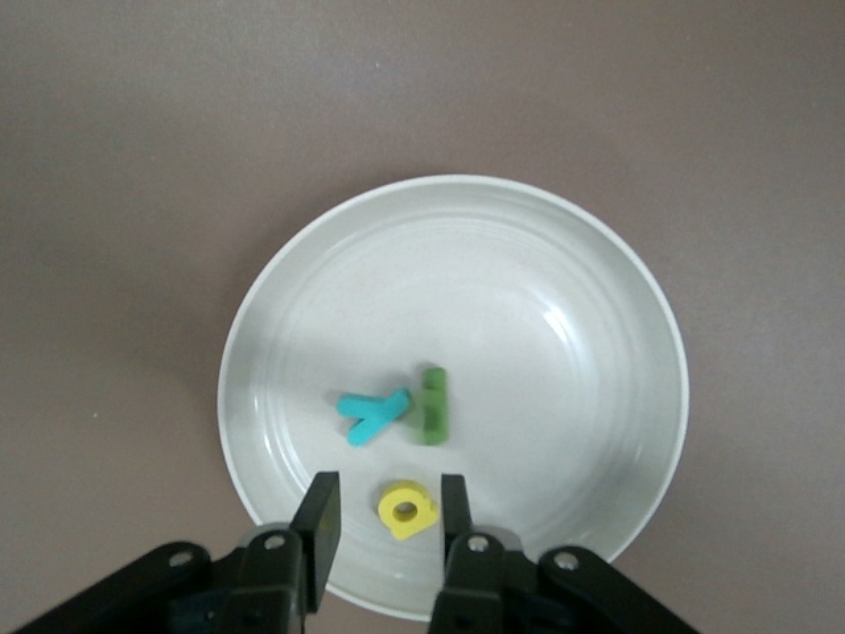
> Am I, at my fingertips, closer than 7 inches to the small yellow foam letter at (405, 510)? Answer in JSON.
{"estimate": true}
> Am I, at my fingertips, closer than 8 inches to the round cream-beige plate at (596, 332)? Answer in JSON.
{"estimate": true}
